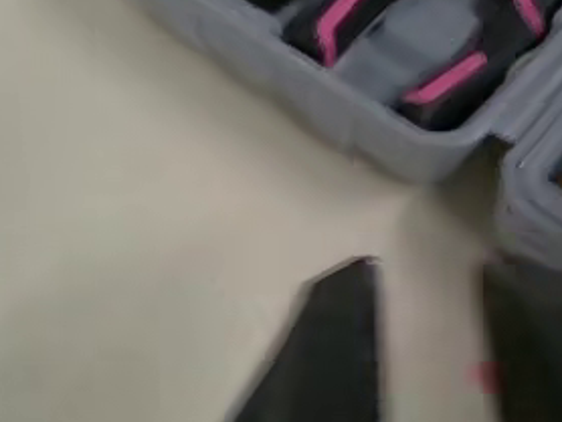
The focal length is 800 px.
From this vantage point, how far off is the spot at <375, 200>? Answer in mm. Digits only.
Answer:
183
From this vantage point, how far off is the spot at <320, 63>? Answer in mm. Digits only.
Answer:
194
From this vantage point, how far off is the spot at <182, 124>? Answer in mm. Digits only.
Answer:
189
From this vantage point, how far off is the spot at <340, 342>? Answer in mm. Digits only.
Answer:
77
From this vantage point, how far off is the spot at <98, 13>? Answer in mm. Digits only.
Answer:
207
From this vantage point, how far off is the spot at <488, 71>? Answer in mm. Digits only.
Answer:
194
Using depth, how far is the spot at <182, 124> from the spot at <320, 63>? Answer in mm. Digits only.
Answer:
36
